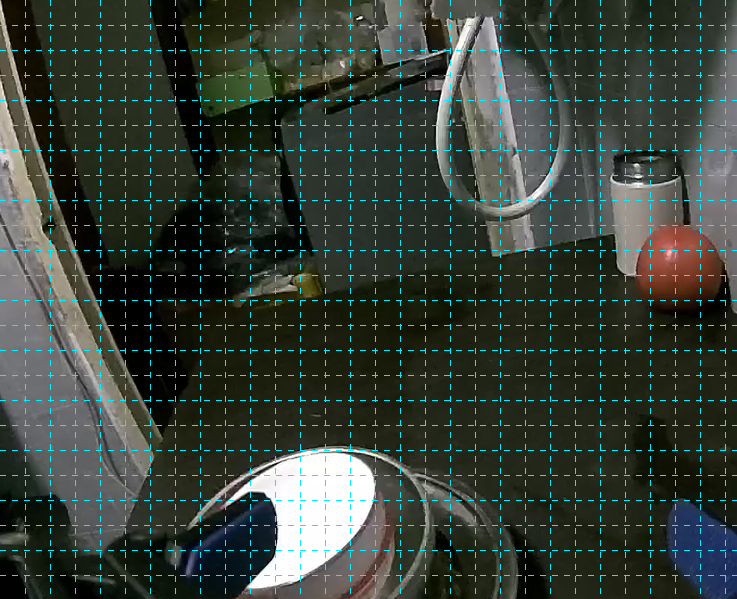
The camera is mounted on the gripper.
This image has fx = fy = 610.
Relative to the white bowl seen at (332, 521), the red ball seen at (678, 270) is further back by 0.183 meters.
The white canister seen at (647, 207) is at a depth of 0.486 meters.
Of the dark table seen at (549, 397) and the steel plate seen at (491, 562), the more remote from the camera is the dark table.
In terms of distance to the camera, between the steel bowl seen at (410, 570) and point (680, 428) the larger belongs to point (680, 428).
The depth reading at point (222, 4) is 1.882 meters.
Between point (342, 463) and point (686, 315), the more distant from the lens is point (686, 315).
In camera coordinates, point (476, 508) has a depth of 0.283 meters.
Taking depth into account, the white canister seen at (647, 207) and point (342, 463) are 0.362 meters apart.
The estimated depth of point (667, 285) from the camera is 0.431 meters.
